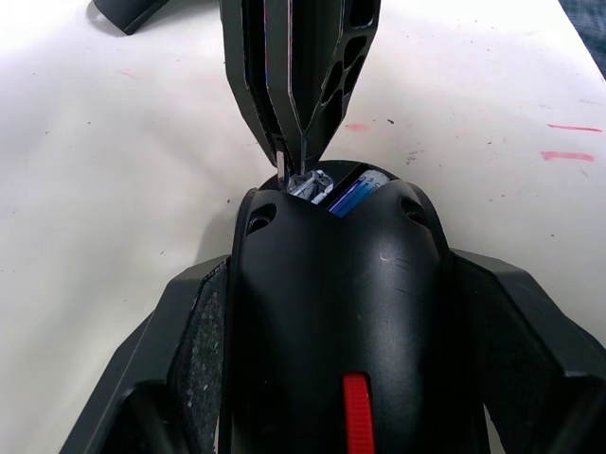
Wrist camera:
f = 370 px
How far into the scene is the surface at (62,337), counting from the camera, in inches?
About 4.1 in
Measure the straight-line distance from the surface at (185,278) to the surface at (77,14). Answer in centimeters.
About 23.0 cm
